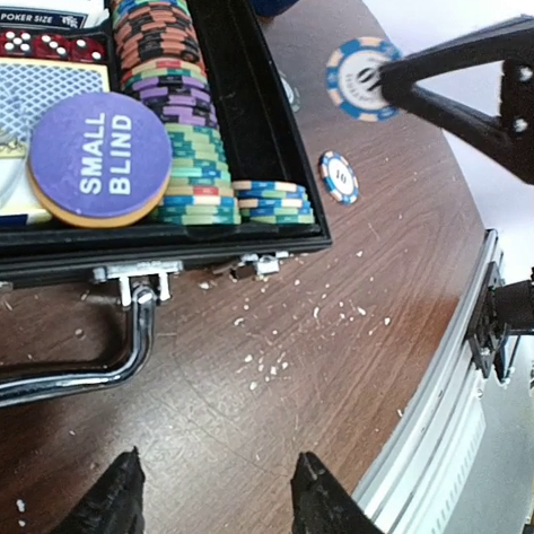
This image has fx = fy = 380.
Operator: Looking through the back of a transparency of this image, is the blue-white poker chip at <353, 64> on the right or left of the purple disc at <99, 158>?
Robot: Left
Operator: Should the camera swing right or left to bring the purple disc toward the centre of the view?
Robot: Left
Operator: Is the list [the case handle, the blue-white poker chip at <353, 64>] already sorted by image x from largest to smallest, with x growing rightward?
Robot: No
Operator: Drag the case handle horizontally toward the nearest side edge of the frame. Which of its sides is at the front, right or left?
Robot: Left
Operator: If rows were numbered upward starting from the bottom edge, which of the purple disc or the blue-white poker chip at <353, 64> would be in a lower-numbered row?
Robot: The purple disc
